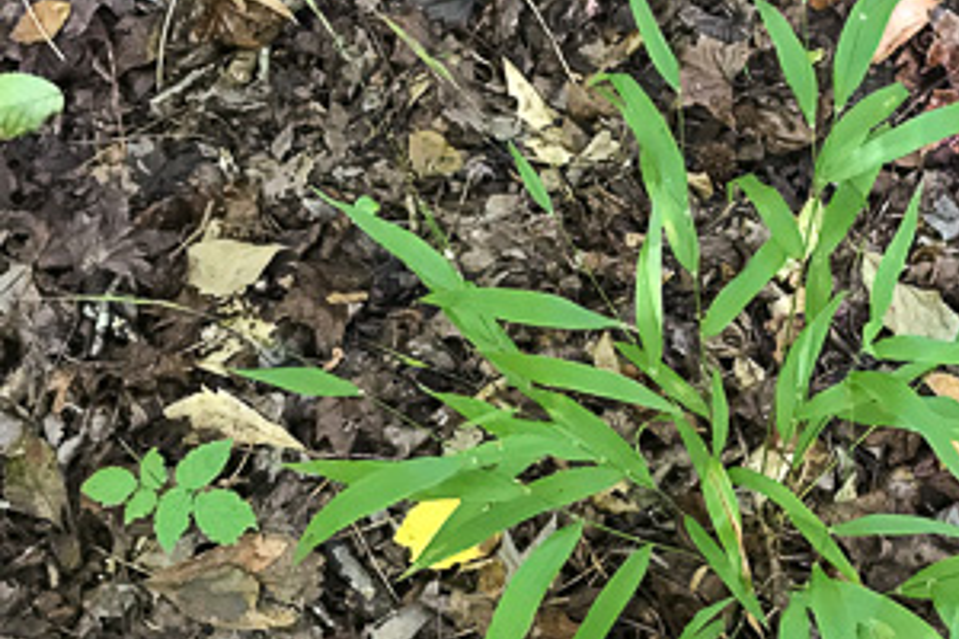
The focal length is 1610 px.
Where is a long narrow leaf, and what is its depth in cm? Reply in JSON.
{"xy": [513, 627], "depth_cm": 84.9}
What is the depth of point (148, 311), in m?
1.09
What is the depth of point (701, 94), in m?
1.19
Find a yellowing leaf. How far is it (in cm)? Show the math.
Location: (231, 420)
Endpoints: (171, 404), (302, 445)
Span in pixels = √((302 - 171)² + (445 - 404)²) = 137 px
Actual span ≈ 9.0 cm
Depth = focal length × actual span / span in pixels = 1610 × 9.0 / 137 = 105.8 cm
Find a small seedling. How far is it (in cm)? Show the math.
Location: (177, 496)
Endpoints: (84, 484), (250, 509)
Span in pixels = √((250 - 84)² + (509 - 484)²) = 168 px
Actual span ≈ 10.7 cm
Depth = focal length × actual span / span in pixels = 1610 × 10.7 / 168 = 102.5 cm
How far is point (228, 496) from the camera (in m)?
1.03
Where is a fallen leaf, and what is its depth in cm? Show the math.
Location: (241, 583)
Endpoints: (151, 589), (318, 579)
Span in pixels = √((318 - 151)² + (589 - 579)²) = 167 px
Actual span ≈ 10.5 cm
Depth = focal length × actual span / span in pixels = 1610 × 10.5 / 167 = 101.2 cm
